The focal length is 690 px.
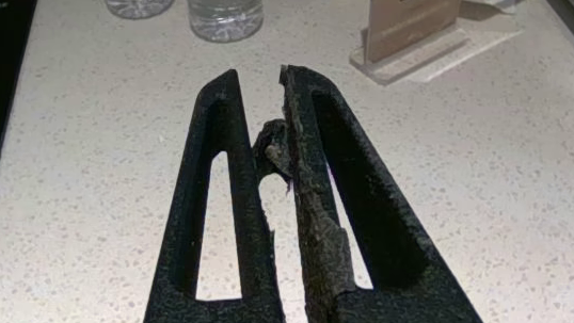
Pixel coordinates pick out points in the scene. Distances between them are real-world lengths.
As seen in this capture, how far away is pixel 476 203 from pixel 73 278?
0.262 metres

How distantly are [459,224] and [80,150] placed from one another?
0.268 meters

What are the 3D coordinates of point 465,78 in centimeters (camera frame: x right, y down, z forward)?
(13.7, -6.5, 55.2)

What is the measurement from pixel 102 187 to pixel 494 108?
11.49 inches

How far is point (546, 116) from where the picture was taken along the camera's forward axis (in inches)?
20.59

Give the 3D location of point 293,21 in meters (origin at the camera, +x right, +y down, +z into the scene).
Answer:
(0.004, -0.124, 0.611)

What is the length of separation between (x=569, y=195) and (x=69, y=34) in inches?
16.67

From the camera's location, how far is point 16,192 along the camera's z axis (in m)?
0.470

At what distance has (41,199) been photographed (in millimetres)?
466

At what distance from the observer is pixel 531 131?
0.512 metres

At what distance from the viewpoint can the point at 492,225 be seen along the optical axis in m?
0.454

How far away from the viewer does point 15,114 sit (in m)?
0.528

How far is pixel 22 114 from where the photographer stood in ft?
1.734

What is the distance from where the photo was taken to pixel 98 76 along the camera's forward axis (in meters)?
0.561

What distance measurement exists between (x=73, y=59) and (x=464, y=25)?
0.336 metres

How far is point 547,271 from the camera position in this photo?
0.432 meters

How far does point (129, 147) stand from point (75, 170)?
0.139 feet

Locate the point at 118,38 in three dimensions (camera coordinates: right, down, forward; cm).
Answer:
(-15.0, -10.9, 59.8)
